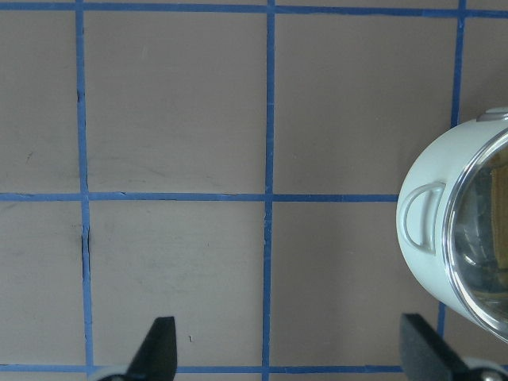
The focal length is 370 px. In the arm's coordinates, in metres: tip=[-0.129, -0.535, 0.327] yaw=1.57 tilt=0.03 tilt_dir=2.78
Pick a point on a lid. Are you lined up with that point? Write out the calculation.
Lid: at (475, 226)
Where the gripper would land: (263, 215)
Gap right in the picture ≈ 0.262 m
Gap up in the picture ≈ -0.013 m
Picture right, in the arm's axes = (cos(yaw), sin(yaw)) = (cos(1.57), sin(1.57)) = (0.001, 1.000)
Picture up, in the arm's axes = (-sin(yaw), cos(yaw)) = (-1.000, 0.001)
Move = gap right × picture right + gap up × picture up = 0.262 × (0.001, 1.000) + (-0.013) × (-1.000, 0.001) = (0.013, 0.262) m
Goal = tip + move = (-0.129, -0.535) + (0.013, 0.262) = (-0.116, -0.273) m
Length of the move = √(0.013² + 0.262²) = 0.262 m
Lined up (within 0.02 m)? 0.262 ≥ 0.02, so no
